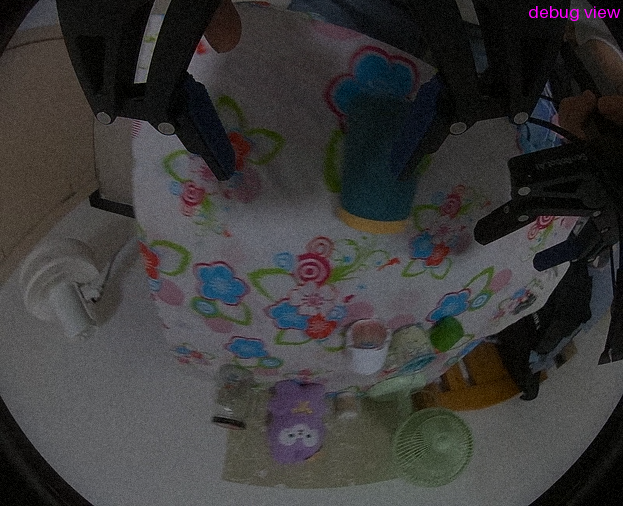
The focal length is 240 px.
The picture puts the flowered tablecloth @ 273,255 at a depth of 283 millimetres.
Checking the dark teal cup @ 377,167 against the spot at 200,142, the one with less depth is the spot at 200,142.
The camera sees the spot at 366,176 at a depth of 178 millimetres.
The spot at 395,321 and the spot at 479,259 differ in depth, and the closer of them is the spot at 479,259.
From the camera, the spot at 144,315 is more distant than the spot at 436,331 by 236 millimetres.
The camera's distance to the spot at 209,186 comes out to 230 millimetres.
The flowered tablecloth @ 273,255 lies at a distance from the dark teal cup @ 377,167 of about 166 millimetres.
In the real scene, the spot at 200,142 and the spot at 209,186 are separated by 164 millimetres, point to point.
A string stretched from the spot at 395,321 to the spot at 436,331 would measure 91 millimetres.
